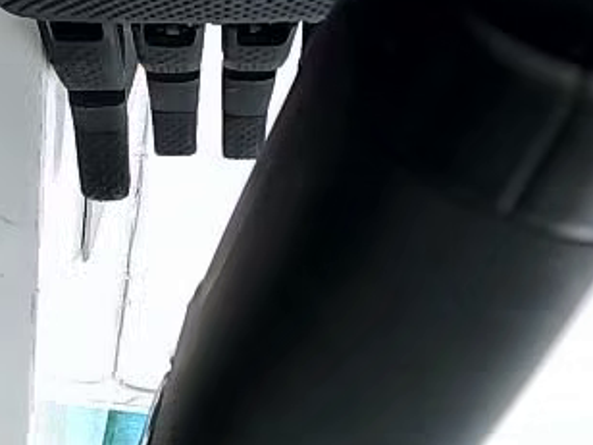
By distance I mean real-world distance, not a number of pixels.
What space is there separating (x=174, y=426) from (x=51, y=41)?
0.091 m

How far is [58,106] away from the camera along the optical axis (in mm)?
146

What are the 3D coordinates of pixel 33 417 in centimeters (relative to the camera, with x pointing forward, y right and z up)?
(19.7, -9.3, -6.9)

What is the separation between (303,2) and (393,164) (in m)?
0.037

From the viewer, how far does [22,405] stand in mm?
192

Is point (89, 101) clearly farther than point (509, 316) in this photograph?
Yes

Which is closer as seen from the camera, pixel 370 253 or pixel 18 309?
pixel 370 253

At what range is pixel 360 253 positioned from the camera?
0.178 ft

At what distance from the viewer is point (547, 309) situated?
2.08 inches

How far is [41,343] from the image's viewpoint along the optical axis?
184 mm

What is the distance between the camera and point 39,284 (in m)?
0.166

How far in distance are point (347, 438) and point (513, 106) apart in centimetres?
3.6

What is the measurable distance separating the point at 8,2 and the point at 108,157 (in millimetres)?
71

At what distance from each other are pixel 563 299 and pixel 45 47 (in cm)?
11.8

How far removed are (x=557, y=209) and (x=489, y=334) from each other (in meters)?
0.012

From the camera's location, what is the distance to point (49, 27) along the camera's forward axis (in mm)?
115

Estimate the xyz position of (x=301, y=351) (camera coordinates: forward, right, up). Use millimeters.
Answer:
(58, 0, -12)

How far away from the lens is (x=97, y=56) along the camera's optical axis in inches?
4.74

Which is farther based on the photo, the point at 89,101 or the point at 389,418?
the point at 89,101

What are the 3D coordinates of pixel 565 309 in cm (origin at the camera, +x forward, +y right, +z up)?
(5.3, 2.2, -0.7)

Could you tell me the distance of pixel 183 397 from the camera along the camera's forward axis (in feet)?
0.215
